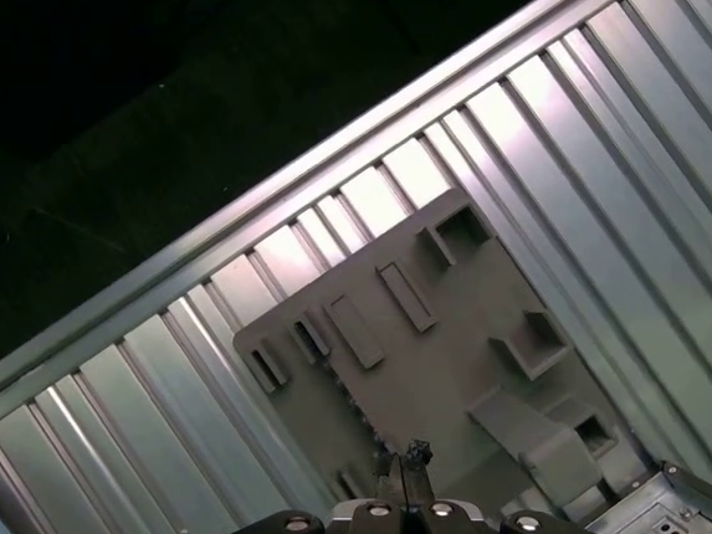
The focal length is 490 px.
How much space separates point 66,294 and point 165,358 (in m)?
0.984

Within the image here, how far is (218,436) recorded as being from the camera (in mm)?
368

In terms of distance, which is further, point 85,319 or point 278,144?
point 278,144

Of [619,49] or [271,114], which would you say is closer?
[619,49]

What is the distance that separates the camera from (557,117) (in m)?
0.380

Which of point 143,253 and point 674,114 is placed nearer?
point 674,114

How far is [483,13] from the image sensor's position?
121.7 cm

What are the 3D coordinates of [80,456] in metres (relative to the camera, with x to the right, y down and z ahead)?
(-0.205, 0.141, 0.367)

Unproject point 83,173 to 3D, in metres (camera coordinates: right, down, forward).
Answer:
(-0.659, -0.227, 1.199)

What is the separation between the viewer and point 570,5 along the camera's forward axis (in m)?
0.385

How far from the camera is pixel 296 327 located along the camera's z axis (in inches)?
13.55

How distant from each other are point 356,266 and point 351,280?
1.1 cm

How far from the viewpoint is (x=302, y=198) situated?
14.92 inches

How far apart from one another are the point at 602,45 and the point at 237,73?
3.290 ft

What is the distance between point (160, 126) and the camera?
1.203 metres

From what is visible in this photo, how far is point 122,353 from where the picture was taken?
1.231 feet

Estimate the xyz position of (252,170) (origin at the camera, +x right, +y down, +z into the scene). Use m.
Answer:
(-0.248, -0.232, 1.192)

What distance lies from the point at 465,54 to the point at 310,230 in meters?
0.185

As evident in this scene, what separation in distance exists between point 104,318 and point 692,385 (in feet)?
1.494

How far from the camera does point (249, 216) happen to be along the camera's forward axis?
37.9 centimetres

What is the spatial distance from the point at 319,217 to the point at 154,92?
102.8 centimetres
